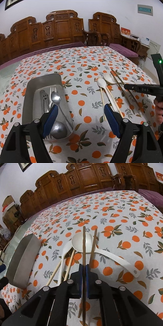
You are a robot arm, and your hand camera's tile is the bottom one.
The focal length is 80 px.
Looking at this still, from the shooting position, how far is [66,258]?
7.69 inches

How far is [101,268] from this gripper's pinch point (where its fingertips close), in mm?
42

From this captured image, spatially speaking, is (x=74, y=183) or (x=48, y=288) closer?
(x=48, y=288)

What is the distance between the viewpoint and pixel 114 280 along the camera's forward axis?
12.3 centimetres

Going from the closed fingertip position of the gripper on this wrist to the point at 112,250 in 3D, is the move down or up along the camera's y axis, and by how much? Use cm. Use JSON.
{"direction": "up", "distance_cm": 2.8}

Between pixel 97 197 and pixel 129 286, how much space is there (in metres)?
0.462

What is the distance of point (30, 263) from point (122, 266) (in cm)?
26.9

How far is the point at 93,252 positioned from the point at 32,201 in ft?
5.944

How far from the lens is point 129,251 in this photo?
0.146 meters

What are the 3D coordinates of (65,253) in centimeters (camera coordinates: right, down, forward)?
(-4.0, 2.1, 18.6)

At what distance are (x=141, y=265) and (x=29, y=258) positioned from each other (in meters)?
0.310

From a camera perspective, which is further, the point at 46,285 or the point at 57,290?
the point at 46,285

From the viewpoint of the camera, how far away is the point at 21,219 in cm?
147.9

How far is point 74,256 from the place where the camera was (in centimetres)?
19.1

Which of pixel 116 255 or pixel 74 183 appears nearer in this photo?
pixel 116 255

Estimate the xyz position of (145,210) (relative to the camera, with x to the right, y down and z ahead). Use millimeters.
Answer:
(252, -140, 207)

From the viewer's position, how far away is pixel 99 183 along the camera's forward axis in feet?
2.757

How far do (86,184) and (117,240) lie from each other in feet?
3.770

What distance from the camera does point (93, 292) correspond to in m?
0.065

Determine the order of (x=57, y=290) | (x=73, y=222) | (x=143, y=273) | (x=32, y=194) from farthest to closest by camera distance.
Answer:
(x=32, y=194), (x=73, y=222), (x=143, y=273), (x=57, y=290)

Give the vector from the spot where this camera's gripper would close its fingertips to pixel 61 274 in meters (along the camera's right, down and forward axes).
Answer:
(-0.052, 0.028, 0.038)

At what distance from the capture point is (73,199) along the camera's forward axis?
53.4 centimetres

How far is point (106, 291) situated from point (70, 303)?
0.103 m

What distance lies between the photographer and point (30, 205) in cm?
131.6

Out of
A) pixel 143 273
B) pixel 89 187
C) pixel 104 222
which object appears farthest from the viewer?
pixel 89 187

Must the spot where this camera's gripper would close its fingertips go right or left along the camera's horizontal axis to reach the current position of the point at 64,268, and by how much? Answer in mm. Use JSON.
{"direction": "left", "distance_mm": 47}

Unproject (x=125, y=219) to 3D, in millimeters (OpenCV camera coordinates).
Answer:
(138, -80, 210)
